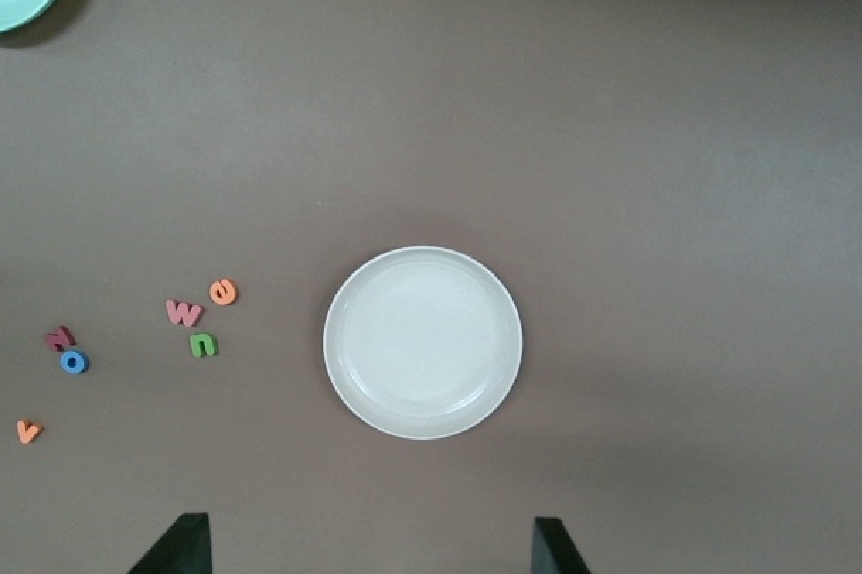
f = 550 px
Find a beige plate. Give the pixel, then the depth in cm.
(422, 344), 56.5 centimetres

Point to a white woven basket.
I don't see a white woven basket.

